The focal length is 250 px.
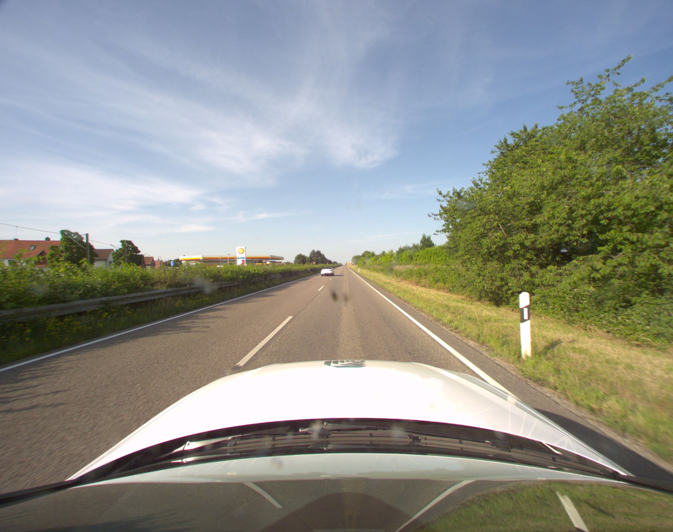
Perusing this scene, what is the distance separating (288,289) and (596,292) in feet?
48.4

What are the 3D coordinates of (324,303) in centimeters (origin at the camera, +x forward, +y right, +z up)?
(1052, -70, -159)

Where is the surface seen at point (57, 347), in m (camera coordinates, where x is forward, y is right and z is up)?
(5.03, -5.68, -1.63)

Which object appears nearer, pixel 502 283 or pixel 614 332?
pixel 614 332

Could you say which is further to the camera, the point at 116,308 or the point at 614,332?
the point at 116,308

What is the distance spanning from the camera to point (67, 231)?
41.3m

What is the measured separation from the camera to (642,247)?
589 cm

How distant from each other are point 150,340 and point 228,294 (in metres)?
7.62

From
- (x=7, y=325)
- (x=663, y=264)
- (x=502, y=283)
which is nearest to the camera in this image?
(x=7, y=325)

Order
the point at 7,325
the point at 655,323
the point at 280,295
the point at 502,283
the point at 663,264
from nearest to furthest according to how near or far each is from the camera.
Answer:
1. the point at 7,325
2. the point at 655,323
3. the point at 663,264
4. the point at 502,283
5. the point at 280,295

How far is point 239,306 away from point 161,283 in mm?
2887

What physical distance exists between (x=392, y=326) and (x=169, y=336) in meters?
5.19

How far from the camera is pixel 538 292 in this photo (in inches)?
327

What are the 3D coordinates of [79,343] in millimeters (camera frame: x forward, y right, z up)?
(5377, -5583, -1651)

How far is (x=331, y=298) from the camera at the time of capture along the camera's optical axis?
39.5 ft

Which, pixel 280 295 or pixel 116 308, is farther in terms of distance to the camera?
pixel 280 295

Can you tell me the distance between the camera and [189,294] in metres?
10.6

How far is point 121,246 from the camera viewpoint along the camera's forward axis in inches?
2635

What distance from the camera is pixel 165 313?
8168mm

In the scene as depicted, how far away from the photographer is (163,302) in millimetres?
8642

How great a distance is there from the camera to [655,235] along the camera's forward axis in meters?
5.70

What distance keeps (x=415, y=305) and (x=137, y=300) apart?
928 centimetres

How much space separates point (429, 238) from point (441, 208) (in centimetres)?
5093
